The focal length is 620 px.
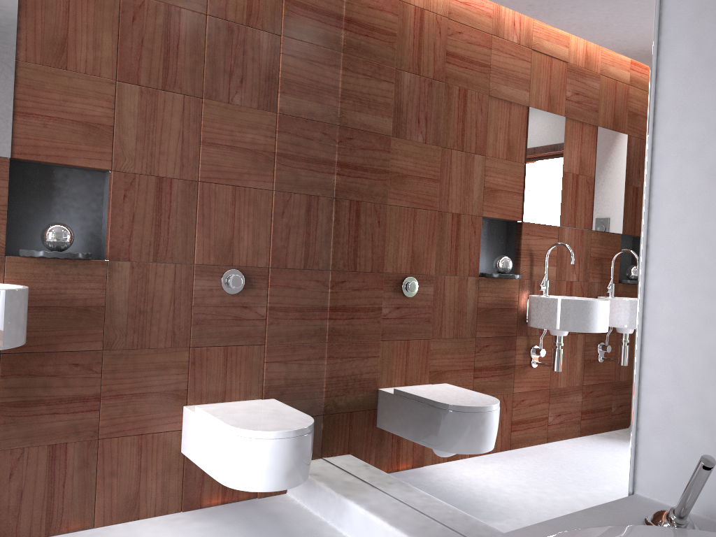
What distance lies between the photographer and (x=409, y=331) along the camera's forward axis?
226 cm

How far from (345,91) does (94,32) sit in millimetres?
1011

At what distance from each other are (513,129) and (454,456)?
41.9 inches

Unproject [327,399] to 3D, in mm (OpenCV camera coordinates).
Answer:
(-132, 570, 2695)

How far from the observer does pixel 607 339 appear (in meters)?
1.61

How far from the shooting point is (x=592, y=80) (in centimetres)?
167

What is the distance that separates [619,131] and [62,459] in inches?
80.3

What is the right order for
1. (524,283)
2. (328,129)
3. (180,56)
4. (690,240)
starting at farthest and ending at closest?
(328,129), (180,56), (524,283), (690,240)

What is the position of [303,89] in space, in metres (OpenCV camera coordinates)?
(-0.23, -0.75, 2.61)

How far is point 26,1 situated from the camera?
2.02 m

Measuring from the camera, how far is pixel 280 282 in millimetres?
2577

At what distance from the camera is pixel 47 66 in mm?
2067

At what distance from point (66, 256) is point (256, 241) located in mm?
737

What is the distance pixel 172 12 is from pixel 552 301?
170 cm

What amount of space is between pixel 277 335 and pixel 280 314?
8 centimetres

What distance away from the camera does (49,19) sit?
206 cm

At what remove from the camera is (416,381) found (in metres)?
2.22

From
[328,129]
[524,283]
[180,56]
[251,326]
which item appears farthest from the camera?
[328,129]

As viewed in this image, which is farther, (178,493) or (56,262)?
(178,493)

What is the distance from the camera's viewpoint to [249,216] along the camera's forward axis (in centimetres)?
249

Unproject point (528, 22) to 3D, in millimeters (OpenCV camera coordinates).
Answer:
(511, -738, 1863)

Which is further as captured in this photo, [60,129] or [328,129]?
[328,129]
